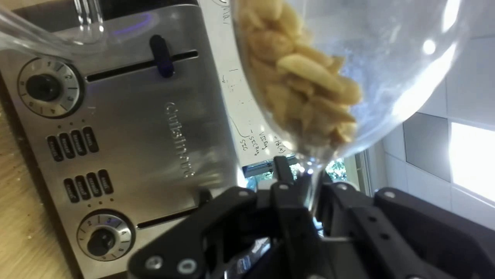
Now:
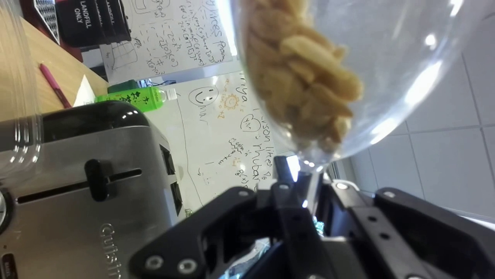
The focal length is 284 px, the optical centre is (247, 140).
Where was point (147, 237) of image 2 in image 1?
[208, 116]
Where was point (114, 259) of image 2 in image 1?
[181, 133]
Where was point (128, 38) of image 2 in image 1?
out of view
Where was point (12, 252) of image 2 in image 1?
[90, 125]
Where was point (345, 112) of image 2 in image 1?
moved
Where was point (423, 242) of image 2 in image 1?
on the gripper
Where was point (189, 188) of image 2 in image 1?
hidden
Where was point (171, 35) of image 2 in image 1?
out of view
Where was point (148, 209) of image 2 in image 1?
[207, 90]
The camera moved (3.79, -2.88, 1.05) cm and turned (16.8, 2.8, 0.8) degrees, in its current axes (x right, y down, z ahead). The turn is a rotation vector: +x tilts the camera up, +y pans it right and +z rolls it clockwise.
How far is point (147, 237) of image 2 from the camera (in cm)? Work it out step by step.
Same point in image 1: (208, 116)
Lens distortion: small
Corrected for the turn = (208, 116) rotated by (-16.8, -2.8, -0.8) degrees = (193, 201)
Shift in x = 193 - 147 = 46 px
Pixels from centre = 193 - 247 = -54 px
Depth = (focal length * move right - pixels from centre * move ahead) / shift = (284 * 3.79 - (-54) * 1.05) / 46 = (1076.36 - (-56.7)) / 46 = 1133.06 / 46 = 24.6 cm
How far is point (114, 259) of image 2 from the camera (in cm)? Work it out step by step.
Same point in image 1: (181, 133)
Lens distortion: small
Corrected for the turn = (181, 133) rotated by (-16.8, -2.8, -0.8) degrees = (164, 220)
Shift in x = 164 - 114 = 50 px
Pixels from centre = 164 - 247 = -83 px
Depth = (focal length * move right - pixels from centre * move ahead) / shift = (284 * 3.79 - (-83) * 1.05) / 50 = (1076.36 - (-87.15)) / 50 = 1163.51 / 50 = 23.3 cm
